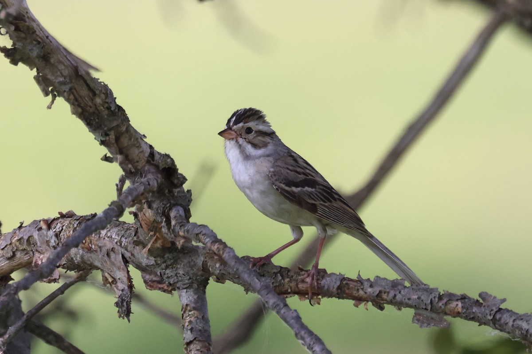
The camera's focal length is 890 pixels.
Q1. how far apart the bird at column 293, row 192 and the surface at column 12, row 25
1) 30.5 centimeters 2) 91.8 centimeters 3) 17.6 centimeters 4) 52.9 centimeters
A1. 3) 17.6 centimeters

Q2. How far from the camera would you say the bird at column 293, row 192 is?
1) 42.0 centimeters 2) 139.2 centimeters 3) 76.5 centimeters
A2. 1) 42.0 centimeters

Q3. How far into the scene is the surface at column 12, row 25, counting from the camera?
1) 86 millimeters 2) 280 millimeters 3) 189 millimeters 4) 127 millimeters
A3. 2) 280 millimeters

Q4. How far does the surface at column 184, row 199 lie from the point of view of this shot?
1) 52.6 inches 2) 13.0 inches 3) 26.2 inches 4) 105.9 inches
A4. 2) 13.0 inches

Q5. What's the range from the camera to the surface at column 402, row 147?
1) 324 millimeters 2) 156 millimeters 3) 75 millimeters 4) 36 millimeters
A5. 1) 324 millimeters

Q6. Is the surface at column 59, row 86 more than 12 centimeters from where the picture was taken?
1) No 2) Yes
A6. 2) Yes

